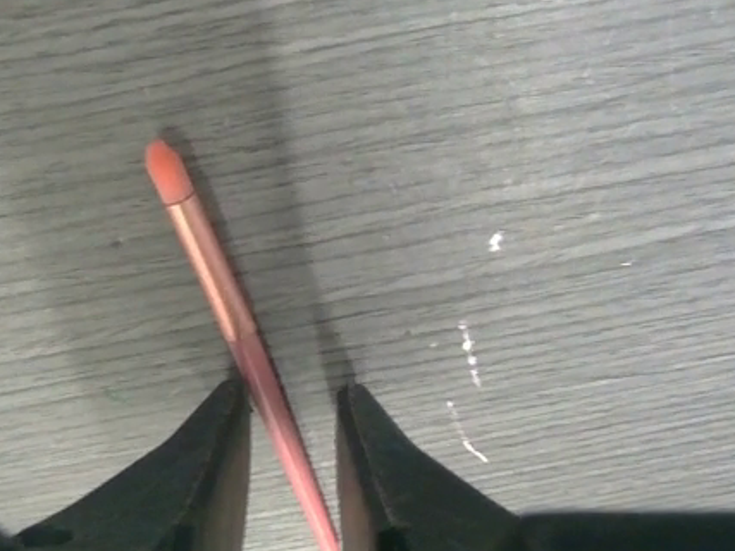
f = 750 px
the surface at (x=398, y=116) to the surface at (x=147, y=240) straight line - 48 mm.
3D distance between the surface at (x=69, y=276) and the surface at (x=272, y=376) - 43 mm.
the surface at (x=69, y=276) distance from lens - 129 mm.
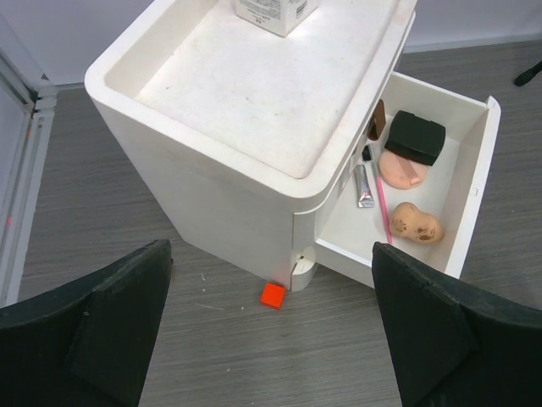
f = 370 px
the surface at (x=99, y=361) to the surface at (x=157, y=345) straight line - 389 mm.
3D distance between the surface at (x=19, y=62) and the surface at (x=273, y=202) - 595 mm.
the surface at (x=99, y=361) distance from lens - 91 mm.
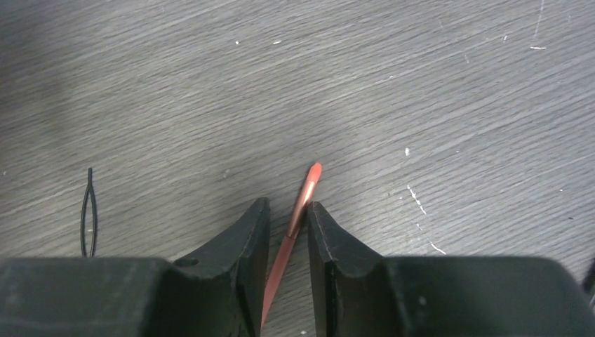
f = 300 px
the surface at (x=580, y=201) to the surface at (x=558, y=81) straight line - 64 mm.
3D distance between the surface at (x=440, y=15) and the surface at (x=552, y=17) - 63 mm.
the surface at (x=262, y=235) distance from lens - 122 mm.
